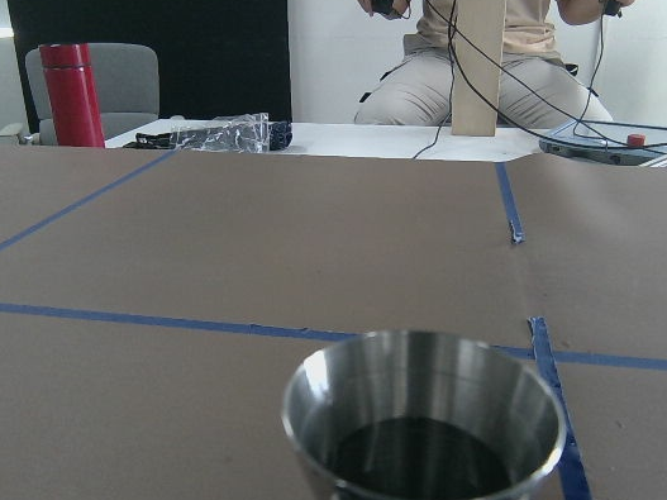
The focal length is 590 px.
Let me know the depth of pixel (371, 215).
52.3 cm
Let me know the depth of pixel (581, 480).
23.7 cm
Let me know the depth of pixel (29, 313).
37.6 cm
